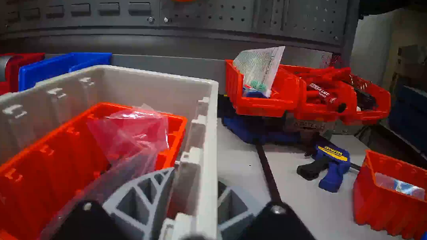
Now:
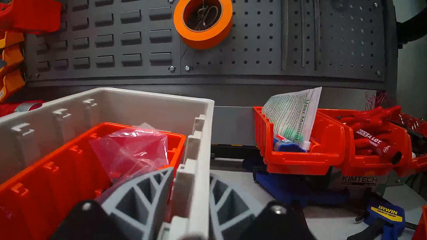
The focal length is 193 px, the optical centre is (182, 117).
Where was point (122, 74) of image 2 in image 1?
[98, 23]
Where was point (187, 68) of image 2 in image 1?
[165, 19]
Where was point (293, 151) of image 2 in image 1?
[257, 97]
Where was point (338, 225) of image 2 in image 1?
[290, 158]
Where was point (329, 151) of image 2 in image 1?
[286, 98]
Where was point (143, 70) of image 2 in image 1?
[120, 20]
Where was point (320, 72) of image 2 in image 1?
[285, 33]
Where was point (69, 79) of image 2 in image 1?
[42, 29]
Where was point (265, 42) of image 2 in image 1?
[239, 0]
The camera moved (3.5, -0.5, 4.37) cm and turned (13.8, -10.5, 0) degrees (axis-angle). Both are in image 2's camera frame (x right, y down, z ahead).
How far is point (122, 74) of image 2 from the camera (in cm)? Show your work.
In image 1: (98, 23)
Lens distortion: too large to triangulate
Estimated depth: about 46.9 cm
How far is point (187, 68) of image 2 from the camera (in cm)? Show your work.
In image 1: (165, 19)
Lens distortion: small
With the camera's turn undone = (165, 19) rotated by (-13.8, 10.5, 0) degrees = (201, 72)
Shift in x = 201 - 187 = 14 px
Pixels from centre = 201 - 182 = 19 px
Depth = (focal length * move right - pixels from centre * move ahead) / shift = (193 * 3.5 - 19 * 4.37) / 14 = (675.5 - 83.03) / 14 = 592.47 / 14 = 42.3 cm
